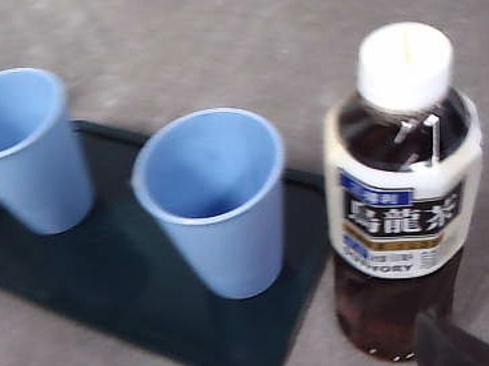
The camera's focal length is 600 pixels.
Assuming x increases rightward, does the tray at <109, 274> have a larger x-coordinate than the image's centre pixel? Format: JSON -> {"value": "no"}
For a product photo, which of the bottle at <403, 139> or the white cap at <405, 57> would fit in the smaller light tent? Format: JSON -> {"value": "the white cap"}
Where, right or left, would the tray at <109, 274> be in a top-bottom flipped copy of the picture? Format: JSON -> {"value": "left"}
After turning the picture upside down, would the bottle at <403, 139> end up nearer the top edge than the white cap at <405, 57>? Format: JSON -> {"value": "yes"}
Which would hide a larger part of the camera image when carried close to the lens, the white cap at <405, 57> or the bottle at <403, 139>? Format: JSON -> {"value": "the bottle"}
If you index the photo as a matrix with rows counted from the top, does the bottle at <403, 139> sit in an earlier row than the white cap at <405, 57>? Format: JSON -> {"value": "no"}
